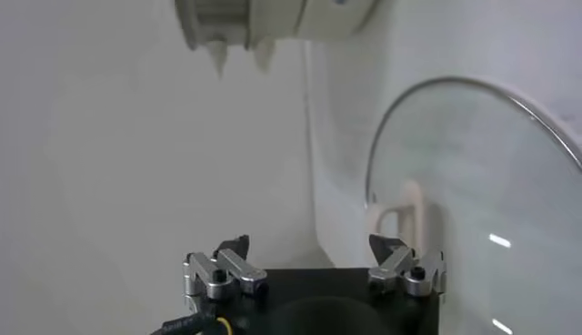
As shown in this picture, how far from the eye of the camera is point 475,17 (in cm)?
21.6

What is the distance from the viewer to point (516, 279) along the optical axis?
0.20 metres

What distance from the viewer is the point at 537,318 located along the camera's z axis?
0.635ft

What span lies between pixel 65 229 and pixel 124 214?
0.12 m

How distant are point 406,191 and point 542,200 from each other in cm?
14.4

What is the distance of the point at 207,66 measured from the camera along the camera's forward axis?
0.62 meters

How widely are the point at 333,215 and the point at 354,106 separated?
234 millimetres

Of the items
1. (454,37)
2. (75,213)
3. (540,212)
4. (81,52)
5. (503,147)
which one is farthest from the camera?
(75,213)

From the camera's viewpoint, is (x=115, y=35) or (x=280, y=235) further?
(x=280, y=235)

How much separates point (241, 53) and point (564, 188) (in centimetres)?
59.4

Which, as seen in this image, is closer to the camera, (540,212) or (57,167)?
(540,212)

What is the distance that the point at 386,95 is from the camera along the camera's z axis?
1.131 feet

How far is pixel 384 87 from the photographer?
13.69 inches

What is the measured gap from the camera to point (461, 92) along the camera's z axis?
0.773 feet

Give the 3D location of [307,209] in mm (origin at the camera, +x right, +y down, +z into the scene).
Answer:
(34, 97, 735)

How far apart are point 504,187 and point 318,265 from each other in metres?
0.62

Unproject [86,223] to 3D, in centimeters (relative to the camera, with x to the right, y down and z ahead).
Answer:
(-44.7, 11.5, 63.9)

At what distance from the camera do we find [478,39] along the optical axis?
21.6 cm

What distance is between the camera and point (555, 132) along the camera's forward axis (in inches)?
6.79

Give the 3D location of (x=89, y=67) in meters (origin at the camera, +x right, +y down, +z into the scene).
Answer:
(-0.402, -0.201, 0.581)

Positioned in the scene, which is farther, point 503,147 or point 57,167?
point 57,167

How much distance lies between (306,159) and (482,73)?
50.7 centimetres

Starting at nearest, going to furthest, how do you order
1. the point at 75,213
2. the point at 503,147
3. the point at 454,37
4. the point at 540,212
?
the point at 540,212 → the point at 503,147 → the point at 454,37 → the point at 75,213
